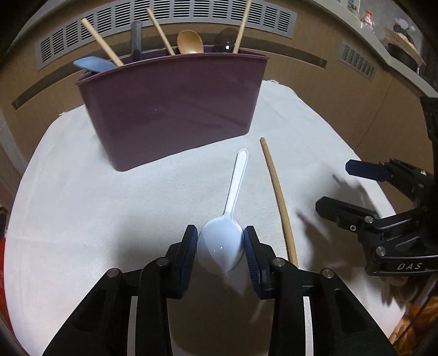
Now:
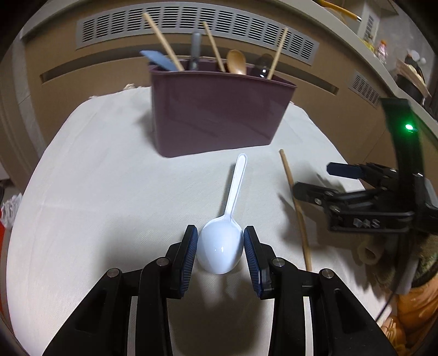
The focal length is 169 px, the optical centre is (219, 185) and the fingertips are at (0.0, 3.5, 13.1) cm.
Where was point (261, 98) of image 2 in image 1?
[224, 77]
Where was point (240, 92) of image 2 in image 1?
[195, 76]
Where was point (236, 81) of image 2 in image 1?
[186, 63]
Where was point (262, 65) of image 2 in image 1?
[225, 41]
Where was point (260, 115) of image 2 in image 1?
[230, 99]
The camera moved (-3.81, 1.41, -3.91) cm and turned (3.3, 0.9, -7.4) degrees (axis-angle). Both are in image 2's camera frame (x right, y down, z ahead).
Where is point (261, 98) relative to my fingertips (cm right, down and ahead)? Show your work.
In image 1: (224, 77)
Lens distortion: too large to triangulate
Estimated depth: about 17.7 cm
Right of the camera: about 4.9 cm
Down from the camera: about -10.3 cm
From the fingertips = (right, down, depth) - fingertips = (4.9, -10.3, 17.7) - (0.0, 3.5, 13.1) = (4.9, -13.8, 4.6) cm
Between the fingers? no
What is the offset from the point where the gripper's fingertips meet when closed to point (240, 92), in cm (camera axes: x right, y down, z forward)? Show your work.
In image 1: (195, 76)
Lens distortion: too large to triangulate
Estimated depth: about 16.2 cm
Right of the camera: about 2.2 cm
Down from the camera: about -10.0 cm
From the fingertips = (right, down, depth) - fingertips = (2.2, -10.0, 16.2) - (0.0, 3.5, 13.1) = (2.2, -13.5, 3.1) cm
Between the fingers? no
